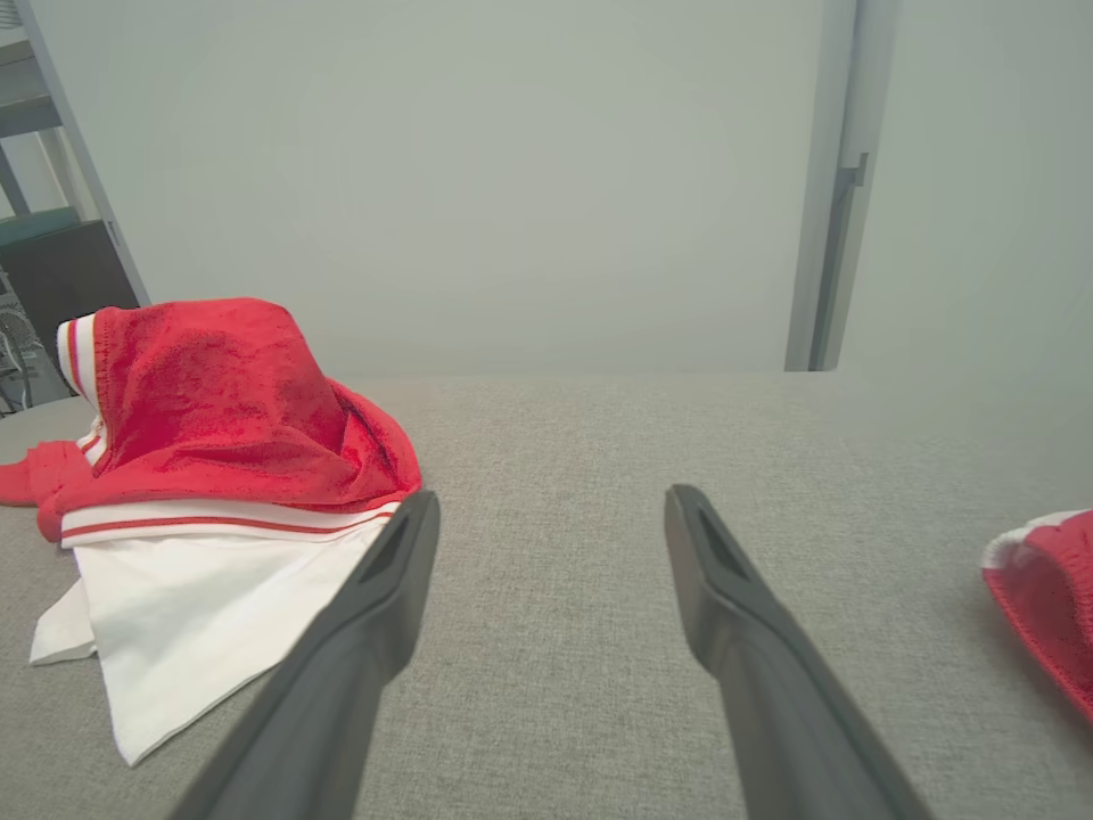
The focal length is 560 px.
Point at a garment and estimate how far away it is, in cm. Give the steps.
Position in the image: (233, 480)
Opposite edges: (36, 625), (310, 354)
Size in the image = sqrt((310 - 36)**2 + (625 - 354)**2) = 385 px
True size ~ 18.4 cm
Depth = focal length * true size / size in the image = 560 * 18.4 / 385 = 26.8 cm
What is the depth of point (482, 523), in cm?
29.3
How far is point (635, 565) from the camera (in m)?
0.258
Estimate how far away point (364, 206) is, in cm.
71.1
